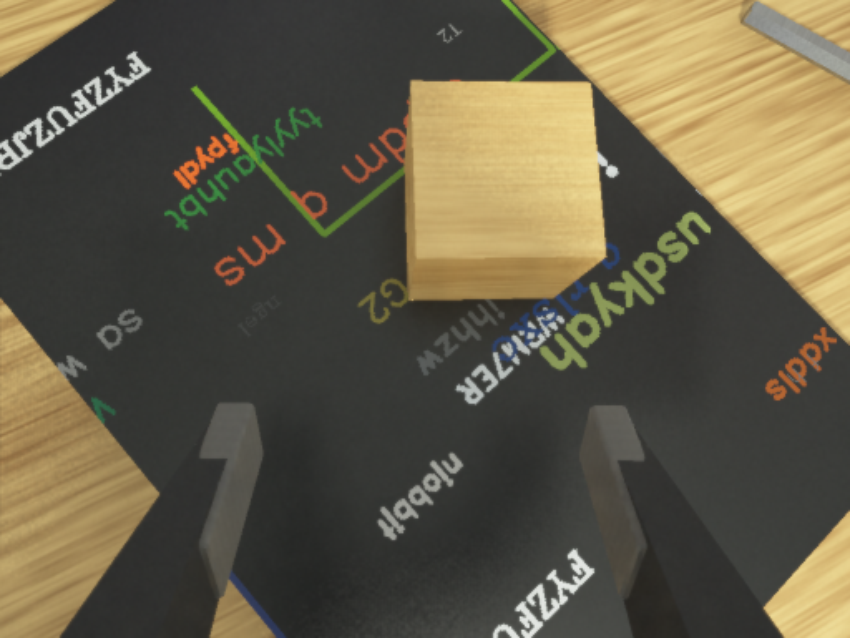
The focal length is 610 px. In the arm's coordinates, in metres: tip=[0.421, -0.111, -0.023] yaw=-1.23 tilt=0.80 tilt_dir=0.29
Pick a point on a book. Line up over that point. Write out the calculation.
Book: pixel (381, 409)
Where the gripper would land, going straight down: (414, 430)
Offset right in the image ≈ -0.009 m
Offset up in the image ≈ 0.007 m
Image right, in the arm's axes = (cos(yaw), sin(yaw)) = (cos(-1.23), sin(-1.23)) = (0.334, -0.942)
Image up, in the arm's axes = (-sin(yaw), cos(yaw)) = (0.942, 0.334)
Move = offset right × image right + offset up × image up = -0.009 × (0.334, -0.942) + 0.007 × (0.942, 0.334) = (0.004, 0.011) m
Target = tip + move = (0.421, -0.111) + (0.004, 0.011) = (0.425, -0.100) m
Distance to move = √(0.004² + 0.011²) = 0.012 m
Lined up before moving (within 0.02 m)? 0.012 < 0.02, so yes
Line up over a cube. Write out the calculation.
Cube: pixel (500, 190)
Where the gripper would land, going straight down: (414, 430)
Offset right in the image ≈ 0.016 m
Offset up in the image ≈ 0.052 m
Image right, in the arm's axes = (cos(yaw), sin(yaw)) = (cos(-1.23), sin(-1.23)) = (0.334, -0.942)
Image up, in the arm's axes = (-sin(yaw), cos(yaw)) = (0.942, 0.334)
Move = offset right × image right + offset up × image up = 0.016 × (0.334, -0.942) + 0.052 × (0.942, 0.334) = (0.054, 0.002) m
Target = tip + move = (0.421, -0.111) + (0.054, 0.002) = (0.475, -0.109) m
Distance to move = √(0.054² + 0.002²) = 0.054 m
Lined up before moving (within 0.02 m)? 0.054 ≥ 0.02, so no
